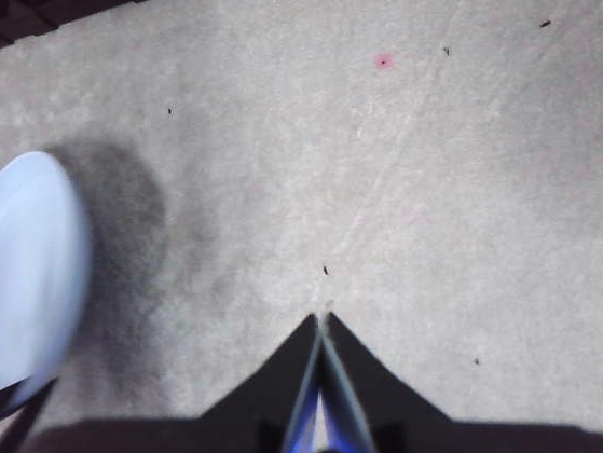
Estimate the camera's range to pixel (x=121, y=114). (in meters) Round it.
0.38 meters
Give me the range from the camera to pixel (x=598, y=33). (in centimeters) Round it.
25 centimeters
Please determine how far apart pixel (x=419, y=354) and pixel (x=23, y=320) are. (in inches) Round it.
12 inches
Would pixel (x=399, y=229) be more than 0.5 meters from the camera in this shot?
no
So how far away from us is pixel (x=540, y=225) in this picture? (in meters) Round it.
0.26 meters
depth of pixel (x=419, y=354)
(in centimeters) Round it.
28 centimeters
